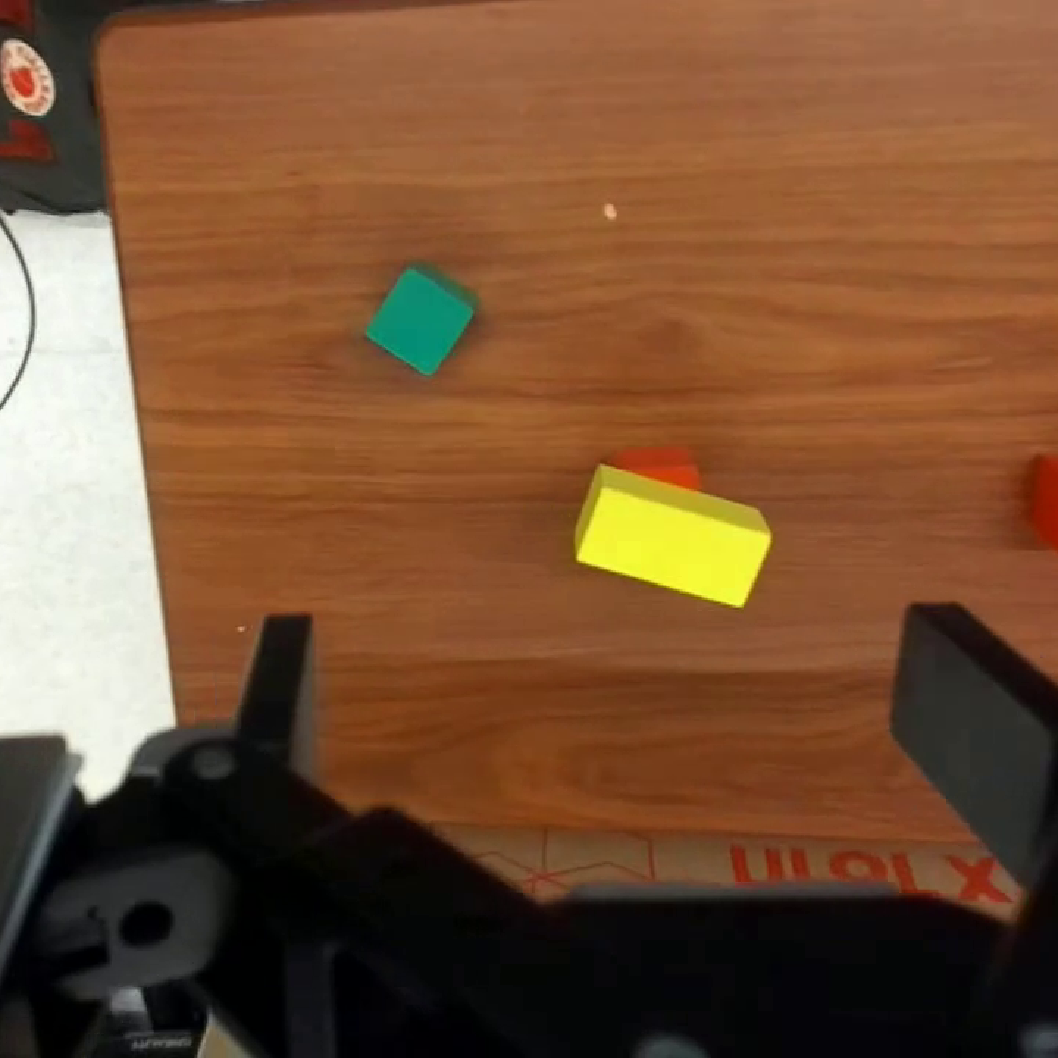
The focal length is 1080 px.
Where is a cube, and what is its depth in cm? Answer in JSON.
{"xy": [425, 313], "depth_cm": 39.4}
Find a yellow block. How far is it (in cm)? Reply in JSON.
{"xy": [667, 534], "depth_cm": 37.4}
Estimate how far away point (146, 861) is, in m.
0.105
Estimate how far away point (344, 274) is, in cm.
42.2
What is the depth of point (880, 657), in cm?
44.6
